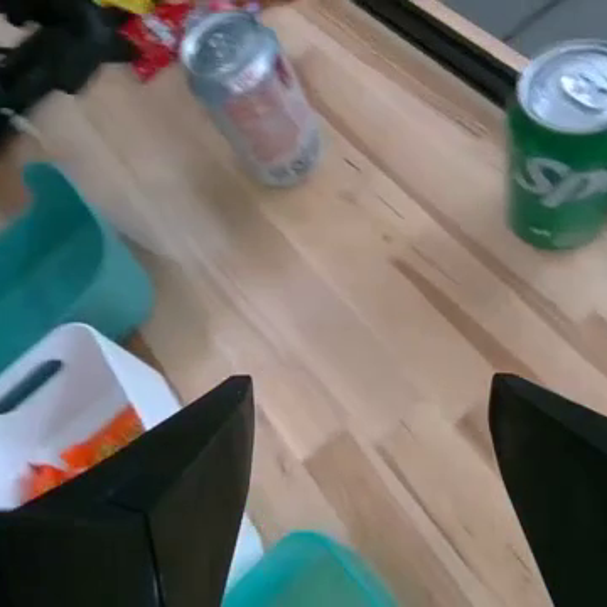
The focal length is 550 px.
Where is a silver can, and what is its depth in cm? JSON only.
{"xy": [255, 98], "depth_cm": 34.7}
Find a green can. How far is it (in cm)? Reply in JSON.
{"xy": [572, 123], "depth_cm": 25.3}
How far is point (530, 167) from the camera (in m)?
0.282
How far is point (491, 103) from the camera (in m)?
0.410
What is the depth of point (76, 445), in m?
0.382
